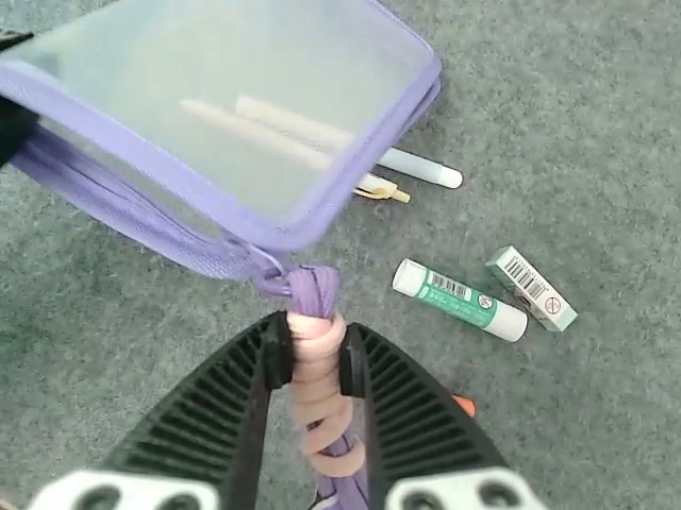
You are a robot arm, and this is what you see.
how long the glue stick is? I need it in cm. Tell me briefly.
Maybe 8.3 cm.
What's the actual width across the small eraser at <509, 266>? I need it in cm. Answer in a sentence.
It measures about 2.0 cm.
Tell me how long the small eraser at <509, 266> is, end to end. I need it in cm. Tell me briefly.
6.0 cm or so.
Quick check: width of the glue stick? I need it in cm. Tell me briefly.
Around 1.9 cm, I'd say.
